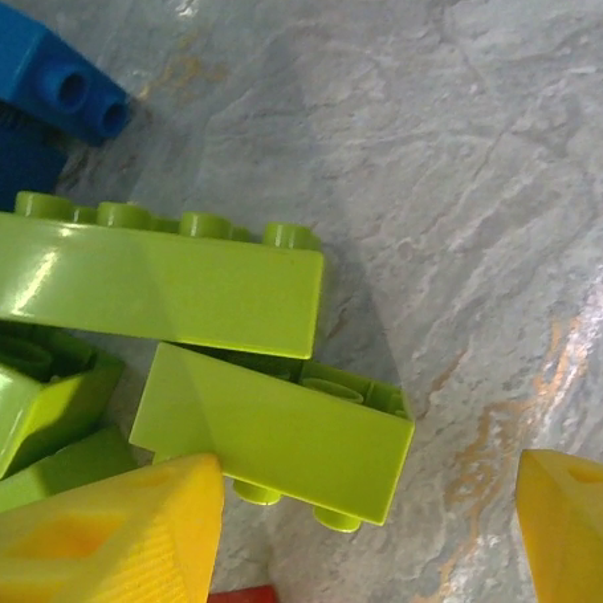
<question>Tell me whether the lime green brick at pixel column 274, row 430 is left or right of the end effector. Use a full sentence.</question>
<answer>Relative to my fingers, the lime green brick at pixel column 274, row 430 is on my left.</answer>
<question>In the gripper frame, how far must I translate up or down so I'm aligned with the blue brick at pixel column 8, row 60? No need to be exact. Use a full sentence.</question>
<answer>The TCP, moving up or down in the gripper frame to center on the blue brick at pixel column 8, row 60, needs to go 0.07 meters up.</answer>
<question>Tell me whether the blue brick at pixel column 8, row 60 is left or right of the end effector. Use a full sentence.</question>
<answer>Relative to my fingers, the blue brick at pixel column 8, row 60 is on my left.</answer>
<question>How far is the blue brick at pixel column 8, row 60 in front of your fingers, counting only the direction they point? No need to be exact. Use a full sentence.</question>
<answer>Ignoring sideways offset, the blue brick at pixel column 8, row 60 is ahead of the fingertips along the gripper's pointing direction by 0.03 meters.</answer>
